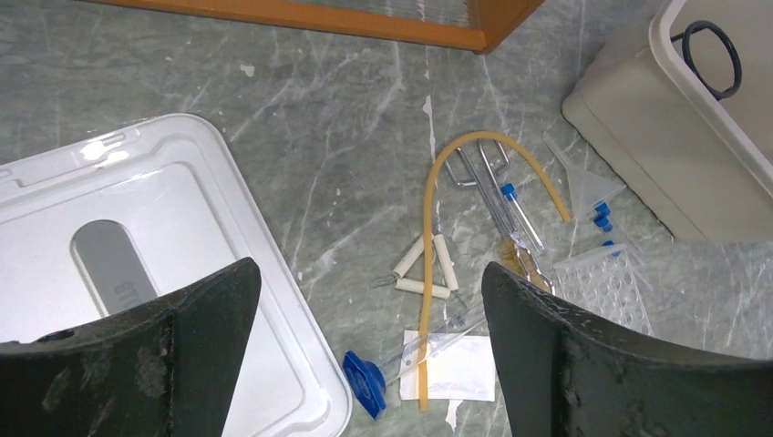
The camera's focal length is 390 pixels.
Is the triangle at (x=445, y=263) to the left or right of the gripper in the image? Right.
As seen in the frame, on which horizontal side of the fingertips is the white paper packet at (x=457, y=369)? Right.
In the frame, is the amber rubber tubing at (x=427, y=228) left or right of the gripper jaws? Right.
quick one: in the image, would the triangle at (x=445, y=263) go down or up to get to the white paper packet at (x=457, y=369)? Down.
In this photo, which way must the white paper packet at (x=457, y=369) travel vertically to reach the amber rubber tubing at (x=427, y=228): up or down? Up.
